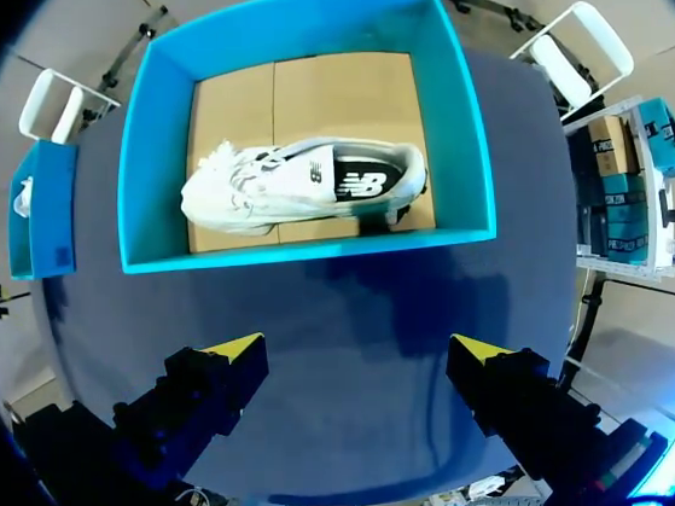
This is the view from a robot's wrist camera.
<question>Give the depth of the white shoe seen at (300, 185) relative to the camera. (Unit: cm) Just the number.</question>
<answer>22.2</answer>
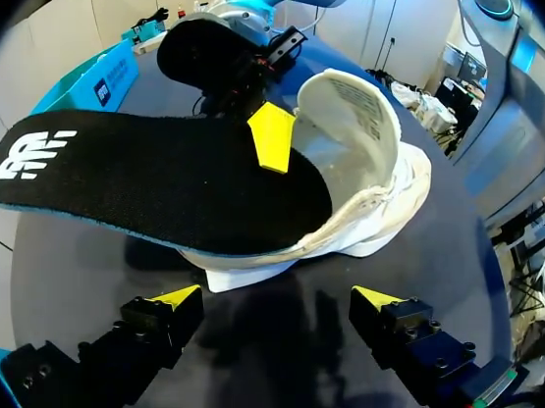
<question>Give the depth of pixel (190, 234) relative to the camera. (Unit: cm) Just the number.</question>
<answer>7.7</answer>
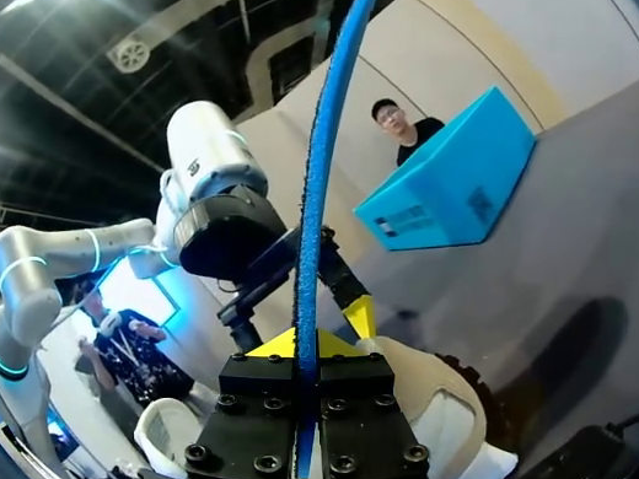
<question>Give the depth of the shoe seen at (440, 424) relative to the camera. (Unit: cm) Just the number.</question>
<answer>8.1</answer>
